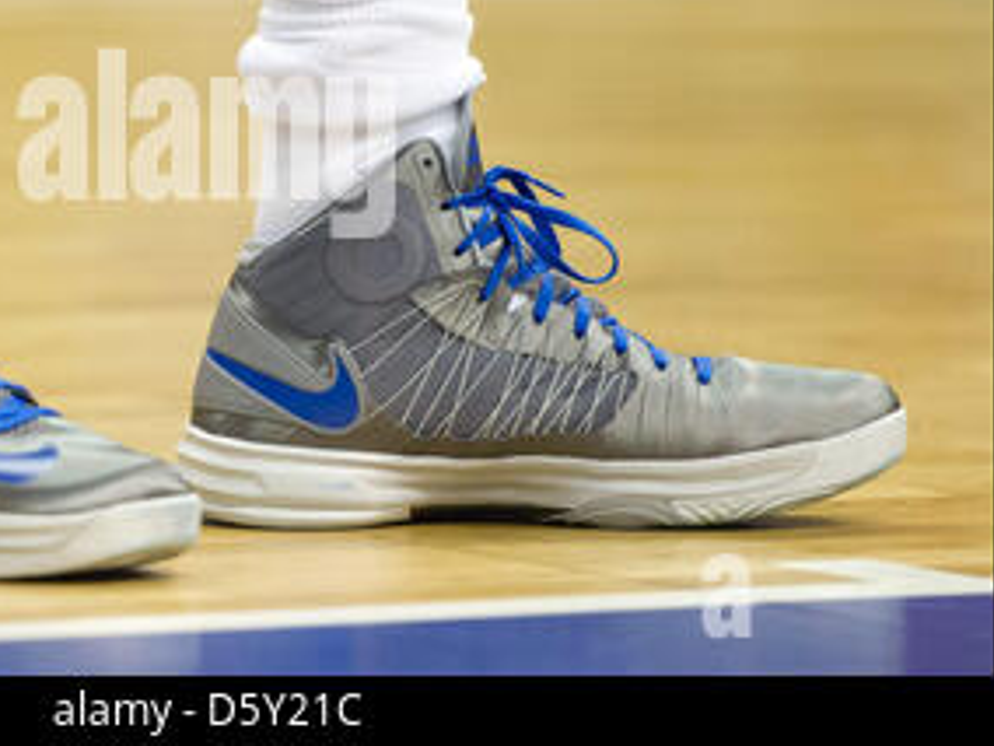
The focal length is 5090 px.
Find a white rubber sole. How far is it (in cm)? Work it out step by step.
Location: (523, 481)
Edge pixels: (194, 481), (901, 453)
Span in the image = √((901 - 194)² + (481 - 453)²) = 708 px
Actual span ≈ 33.2 cm
Distance = focal length × actual span / span in the image = 5090 × 33.2 / 708 = 238.7 cm
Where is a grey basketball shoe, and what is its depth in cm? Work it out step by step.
Location: (495, 383)
Edge pixels: (215, 341), (901, 439)
Span in the image = √((901 - 215)² + (439 - 341)²) = 693 px
Actual span ≈ 32.6 cm
Distance = focal length × actual span / span in the image = 5090 × 32.6 / 693 = 239.4 cm
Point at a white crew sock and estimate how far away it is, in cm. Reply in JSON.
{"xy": [351, 29], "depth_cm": 238.1}
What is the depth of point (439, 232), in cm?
240.5
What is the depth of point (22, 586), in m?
2.234
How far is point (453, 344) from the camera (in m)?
2.397
